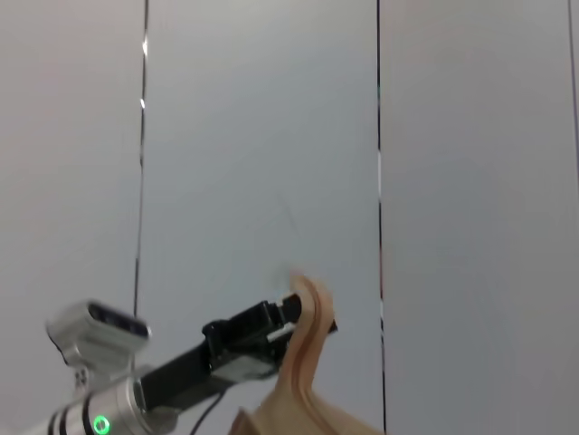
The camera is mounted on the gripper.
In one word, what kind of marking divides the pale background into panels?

Lines

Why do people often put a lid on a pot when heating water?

To make it boil faster

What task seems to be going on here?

A robot arm seems to be holding up or handling a soft, tan, cloth-like item.

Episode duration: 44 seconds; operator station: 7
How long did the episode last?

44 seconds

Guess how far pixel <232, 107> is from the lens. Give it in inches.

34.5 in.

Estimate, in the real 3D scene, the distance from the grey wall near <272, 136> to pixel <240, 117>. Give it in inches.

2.4 in.

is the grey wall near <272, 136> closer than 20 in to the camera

No.

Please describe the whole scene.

A silver and black robot arm with a glowing green ring reaches in from the lower left. Near its gripper is a tan, soft-looking item that rises from the bottom of the view. Behind them is a plain pale grey surface split into tall panels by dark vertical gaps.

